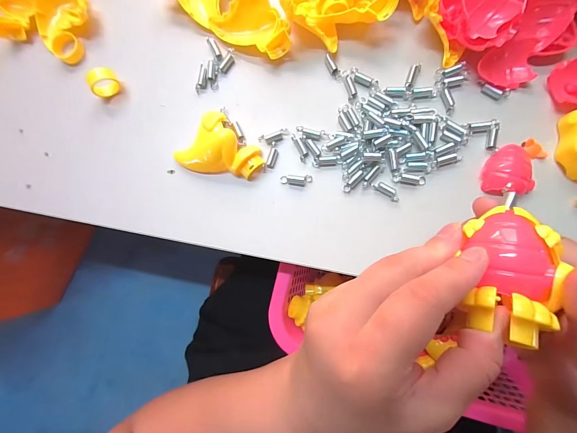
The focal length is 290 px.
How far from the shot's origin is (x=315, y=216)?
25.4 centimetres

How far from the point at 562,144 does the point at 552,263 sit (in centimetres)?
16.7

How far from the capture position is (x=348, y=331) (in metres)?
0.127

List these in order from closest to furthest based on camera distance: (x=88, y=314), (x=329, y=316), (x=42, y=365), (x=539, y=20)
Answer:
(x=329, y=316) < (x=539, y=20) < (x=88, y=314) < (x=42, y=365)

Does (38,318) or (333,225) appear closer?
(333,225)

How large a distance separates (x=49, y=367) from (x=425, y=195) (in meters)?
1.483

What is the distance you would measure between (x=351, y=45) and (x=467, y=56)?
0.100 m

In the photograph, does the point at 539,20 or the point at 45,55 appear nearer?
the point at 539,20

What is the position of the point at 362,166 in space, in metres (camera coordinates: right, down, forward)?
(0.064, -0.044, 0.249)

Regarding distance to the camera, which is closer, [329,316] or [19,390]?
[329,316]

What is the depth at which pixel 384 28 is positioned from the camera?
26.2cm

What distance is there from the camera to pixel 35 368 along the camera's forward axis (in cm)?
114.6

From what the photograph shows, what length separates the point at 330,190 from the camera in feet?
0.838

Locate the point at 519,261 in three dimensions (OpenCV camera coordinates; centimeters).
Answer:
(11.4, 2.2, 14.1)

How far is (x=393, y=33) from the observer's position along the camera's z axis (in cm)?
26.1

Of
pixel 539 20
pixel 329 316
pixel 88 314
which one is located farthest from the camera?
pixel 88 314

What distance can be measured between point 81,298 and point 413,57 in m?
1.203

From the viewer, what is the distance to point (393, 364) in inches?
4.51

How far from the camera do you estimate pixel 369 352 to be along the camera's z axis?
117mm

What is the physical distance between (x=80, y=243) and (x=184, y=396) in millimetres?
984

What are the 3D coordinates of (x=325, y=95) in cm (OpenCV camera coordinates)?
(3.4, -11.0, 26.2)

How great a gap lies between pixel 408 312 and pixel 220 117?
0.206 metres

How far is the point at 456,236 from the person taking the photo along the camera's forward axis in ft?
0.517
